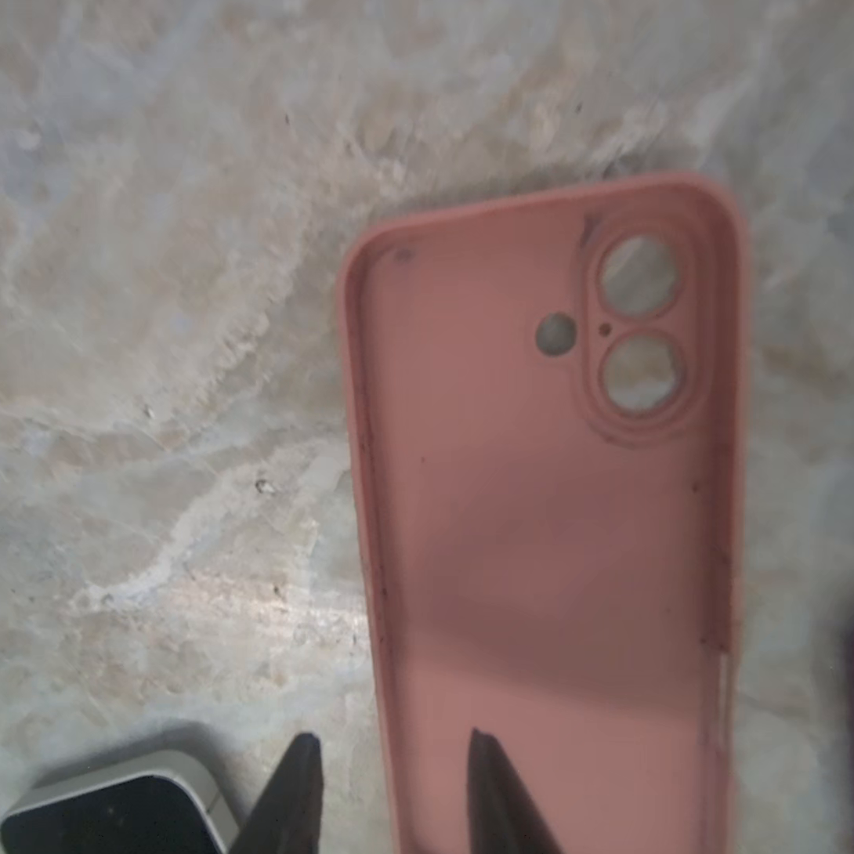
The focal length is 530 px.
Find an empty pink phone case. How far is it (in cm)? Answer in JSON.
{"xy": [544, 522], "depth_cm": 11.5}
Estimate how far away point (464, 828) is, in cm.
13.2
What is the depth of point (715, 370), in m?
0.102
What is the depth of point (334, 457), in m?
0.122
